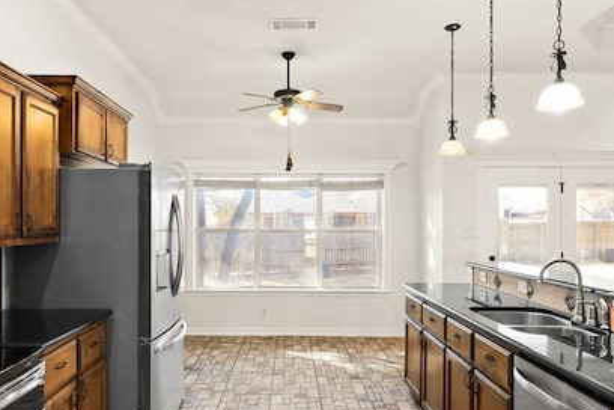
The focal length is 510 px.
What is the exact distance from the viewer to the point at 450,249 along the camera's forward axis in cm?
572

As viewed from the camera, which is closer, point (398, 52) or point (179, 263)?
point (179, 263)

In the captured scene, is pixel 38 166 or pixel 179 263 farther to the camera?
pixel 179 263

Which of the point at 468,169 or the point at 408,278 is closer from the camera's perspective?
the point at 468,169

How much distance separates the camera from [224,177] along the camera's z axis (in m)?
6.98

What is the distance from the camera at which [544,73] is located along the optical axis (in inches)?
223

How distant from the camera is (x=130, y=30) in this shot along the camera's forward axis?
14.5ft

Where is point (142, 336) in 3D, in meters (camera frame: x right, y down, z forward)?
(-1.01, 0.80, 3.02)

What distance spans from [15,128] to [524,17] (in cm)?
380

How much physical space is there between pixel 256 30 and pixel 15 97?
7.61 ft

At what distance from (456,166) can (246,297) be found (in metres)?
3.19

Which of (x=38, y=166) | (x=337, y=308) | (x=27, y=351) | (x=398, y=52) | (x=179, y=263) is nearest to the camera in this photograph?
(x=27, y=351)

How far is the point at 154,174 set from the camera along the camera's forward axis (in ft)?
10.3

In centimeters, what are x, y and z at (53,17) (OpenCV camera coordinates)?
(-181, -133, 368)

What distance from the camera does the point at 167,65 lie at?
17.6 feet

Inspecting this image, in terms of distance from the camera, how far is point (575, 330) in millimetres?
2491

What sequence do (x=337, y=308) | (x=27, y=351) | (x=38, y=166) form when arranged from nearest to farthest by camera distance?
(x=27, y=351)
(x=38, y=166)
(x=337, y=308)

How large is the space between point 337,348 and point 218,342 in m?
1.52

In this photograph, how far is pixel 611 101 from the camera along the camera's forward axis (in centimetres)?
580

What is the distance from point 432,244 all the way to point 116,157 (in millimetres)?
3718

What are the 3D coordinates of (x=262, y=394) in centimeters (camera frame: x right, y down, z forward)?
(-39, 165, 432)

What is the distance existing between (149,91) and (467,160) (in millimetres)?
3800

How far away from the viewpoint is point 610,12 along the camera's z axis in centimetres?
493
